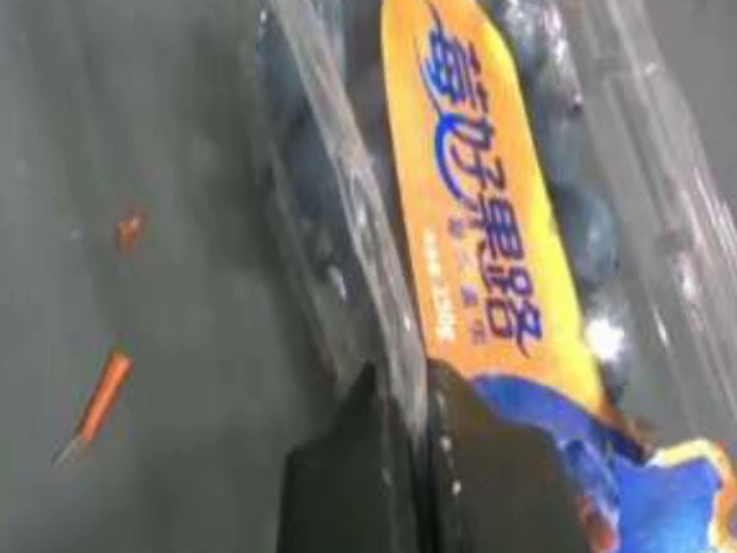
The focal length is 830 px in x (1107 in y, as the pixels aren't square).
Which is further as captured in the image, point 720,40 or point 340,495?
point 720,40

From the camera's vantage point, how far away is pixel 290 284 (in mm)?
163

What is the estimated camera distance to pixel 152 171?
0.519 feet

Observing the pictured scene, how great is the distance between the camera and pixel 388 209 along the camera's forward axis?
0.15 metres

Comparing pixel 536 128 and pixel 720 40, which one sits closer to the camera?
pixel 536 128

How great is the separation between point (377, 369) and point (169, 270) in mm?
43

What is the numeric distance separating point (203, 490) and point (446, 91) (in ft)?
0.25

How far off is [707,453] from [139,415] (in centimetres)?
10.7

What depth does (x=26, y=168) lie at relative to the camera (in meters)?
0.15

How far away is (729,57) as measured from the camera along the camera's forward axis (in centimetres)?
26.6

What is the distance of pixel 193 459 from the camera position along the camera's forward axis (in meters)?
0.14

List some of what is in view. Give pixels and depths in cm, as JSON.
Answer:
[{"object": "takeout container", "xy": [475, 176], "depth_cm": 16.6}]

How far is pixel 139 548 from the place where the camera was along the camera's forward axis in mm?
131

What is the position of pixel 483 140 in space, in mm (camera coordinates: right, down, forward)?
(23, -20, 170)

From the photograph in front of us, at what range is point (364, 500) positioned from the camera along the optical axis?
11.1cm

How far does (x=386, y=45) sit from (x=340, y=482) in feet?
0.25

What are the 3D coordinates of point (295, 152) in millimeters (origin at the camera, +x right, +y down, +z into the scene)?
(-15, -18, 163)

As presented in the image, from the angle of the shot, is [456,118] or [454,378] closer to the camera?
[454,378]
